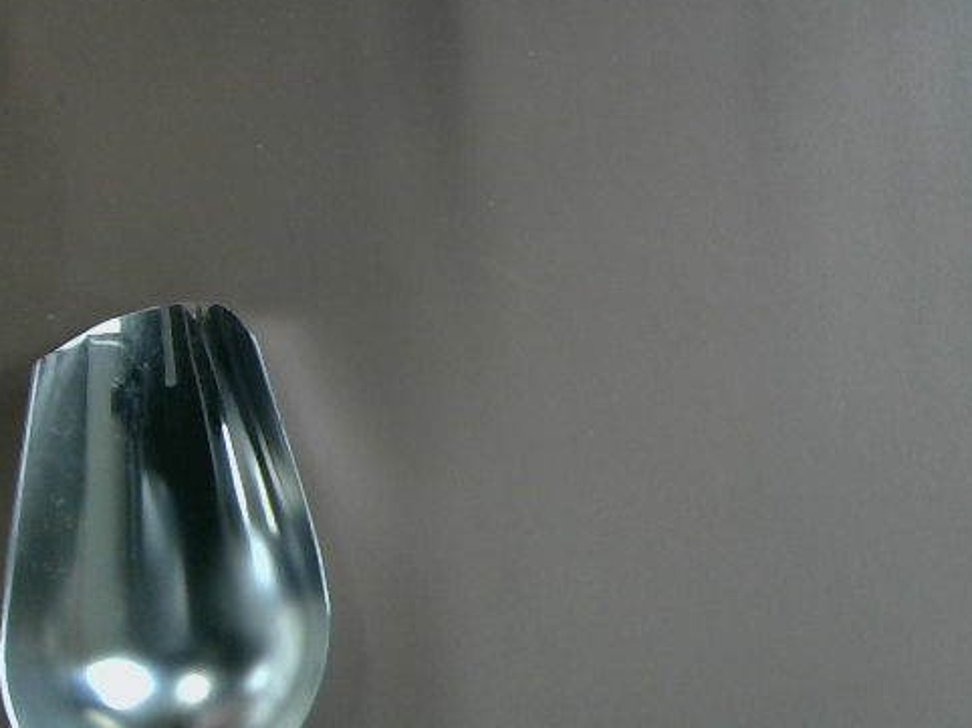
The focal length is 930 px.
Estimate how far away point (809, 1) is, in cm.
31.7
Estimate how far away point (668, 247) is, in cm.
31.6
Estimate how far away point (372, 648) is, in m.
0.313
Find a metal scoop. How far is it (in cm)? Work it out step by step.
Position in the image: (168, 605)
Opposite edges: (15, 516), (307, 516)
Size in the image = 307 - 15 = 292 px
Actual size ≈ 8.6 cm
Depth = focal length · actual size / size in the image = 930 · 8.6 / 292 = 27.4 cm
